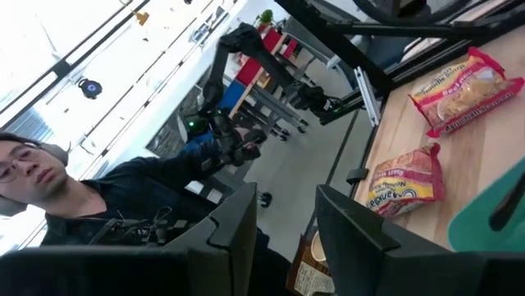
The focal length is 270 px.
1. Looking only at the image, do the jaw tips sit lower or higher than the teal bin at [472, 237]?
higher
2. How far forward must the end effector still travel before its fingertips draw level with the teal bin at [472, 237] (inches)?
5.4 in
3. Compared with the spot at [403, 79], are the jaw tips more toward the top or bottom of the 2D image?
bottom
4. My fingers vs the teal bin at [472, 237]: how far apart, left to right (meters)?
0.215 m to the right
